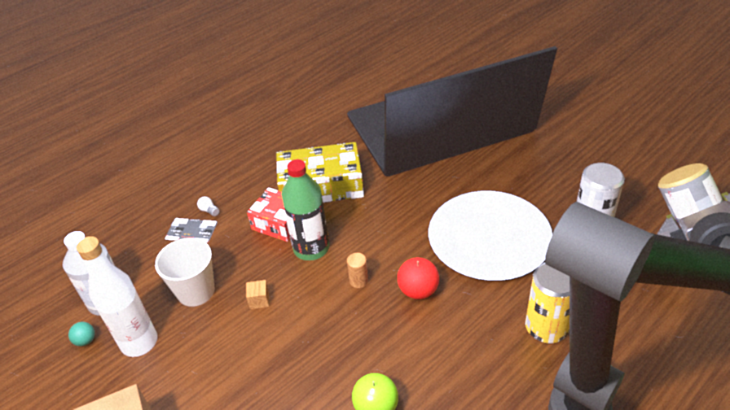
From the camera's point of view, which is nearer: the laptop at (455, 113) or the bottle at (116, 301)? Looks like the bottle.
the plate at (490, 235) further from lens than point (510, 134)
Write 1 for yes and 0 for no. 0
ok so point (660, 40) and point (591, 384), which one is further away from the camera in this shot Point (660, 40) is the more distant one.
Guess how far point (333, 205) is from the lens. Point (333, 205) sits about 1.27 metres away.
